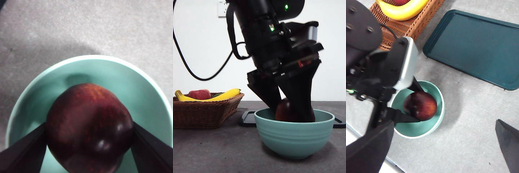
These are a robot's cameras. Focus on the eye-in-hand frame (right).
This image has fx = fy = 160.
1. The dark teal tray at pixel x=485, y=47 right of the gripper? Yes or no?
yes
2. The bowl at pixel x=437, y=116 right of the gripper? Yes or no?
no
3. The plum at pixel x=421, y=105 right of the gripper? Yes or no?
no
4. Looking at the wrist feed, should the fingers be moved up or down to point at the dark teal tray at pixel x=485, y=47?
up
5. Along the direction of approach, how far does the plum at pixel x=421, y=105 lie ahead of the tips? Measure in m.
approx. 0.165 m
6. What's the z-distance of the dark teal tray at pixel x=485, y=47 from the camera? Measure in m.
approx. 0.399 m
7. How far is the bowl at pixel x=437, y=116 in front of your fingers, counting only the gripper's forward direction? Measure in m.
approx. 0.196 m
